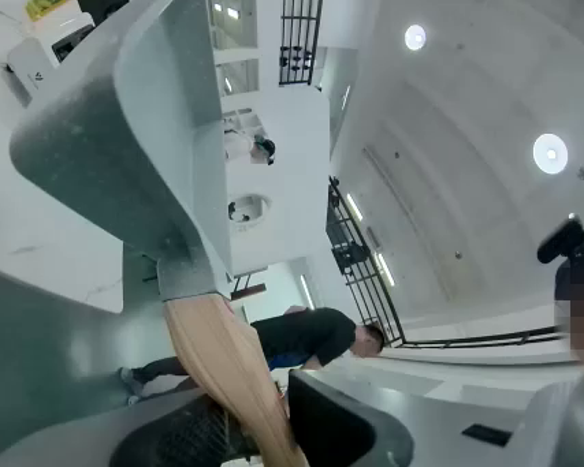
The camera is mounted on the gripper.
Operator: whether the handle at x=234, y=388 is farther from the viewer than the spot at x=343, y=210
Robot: No
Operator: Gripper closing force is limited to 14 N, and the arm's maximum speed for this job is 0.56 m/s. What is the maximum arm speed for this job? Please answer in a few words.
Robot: 0.56 m/s.
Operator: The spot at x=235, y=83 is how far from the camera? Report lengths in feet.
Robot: 13.8
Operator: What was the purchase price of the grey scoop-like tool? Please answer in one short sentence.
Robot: The price cannot be determined from the photo.
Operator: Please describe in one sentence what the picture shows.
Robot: The picture shows a sideways view of a bright indoor space with ceiling lights and black railings, with a large grey scoop-like tool in the foreground and a person in dark clothing behind it.
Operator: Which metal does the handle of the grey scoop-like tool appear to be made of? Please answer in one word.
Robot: Wood.
